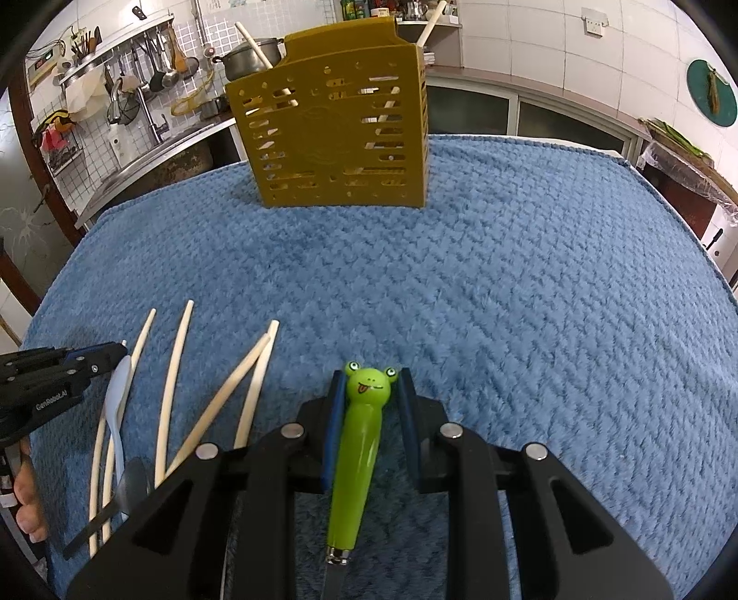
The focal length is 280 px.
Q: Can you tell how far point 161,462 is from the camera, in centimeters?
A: 10.6 cm
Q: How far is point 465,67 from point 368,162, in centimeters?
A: 174.5 cm
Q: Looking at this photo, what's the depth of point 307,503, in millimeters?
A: 97 mm
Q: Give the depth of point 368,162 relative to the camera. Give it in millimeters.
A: 198 mm
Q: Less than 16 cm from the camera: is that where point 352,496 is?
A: yes
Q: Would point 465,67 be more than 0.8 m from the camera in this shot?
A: yes
